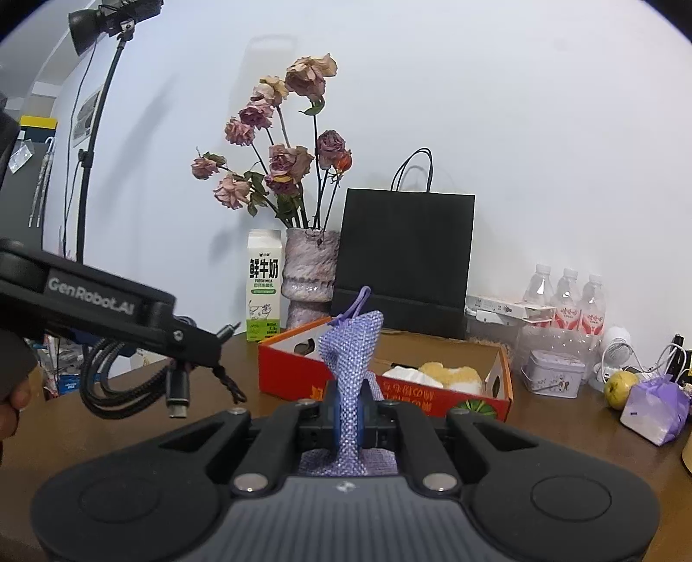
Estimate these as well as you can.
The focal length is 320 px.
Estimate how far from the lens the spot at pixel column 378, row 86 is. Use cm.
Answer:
About 62.2cm.
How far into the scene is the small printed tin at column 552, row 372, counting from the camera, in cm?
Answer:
About 46.2cm.
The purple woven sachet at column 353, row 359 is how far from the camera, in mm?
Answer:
About 129mm.
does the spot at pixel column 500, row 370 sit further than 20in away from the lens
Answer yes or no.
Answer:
No.
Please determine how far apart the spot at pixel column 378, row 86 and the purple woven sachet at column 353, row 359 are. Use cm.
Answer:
About 74.4cm.
